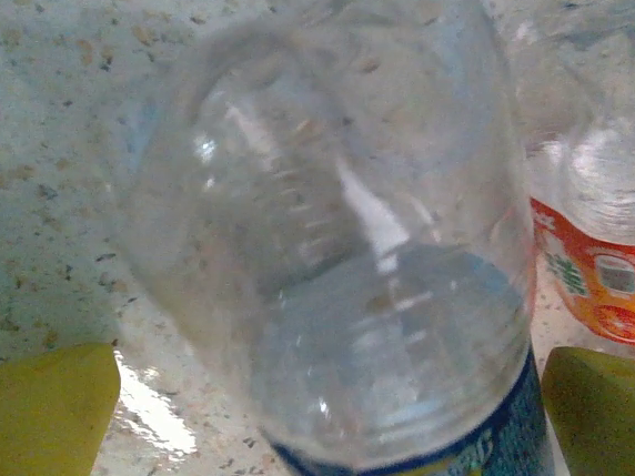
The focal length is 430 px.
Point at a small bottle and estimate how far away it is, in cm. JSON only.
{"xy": [321, 209], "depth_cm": 10.6}
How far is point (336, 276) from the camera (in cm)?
10.9
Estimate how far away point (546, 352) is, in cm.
15.9
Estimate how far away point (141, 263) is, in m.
0.095
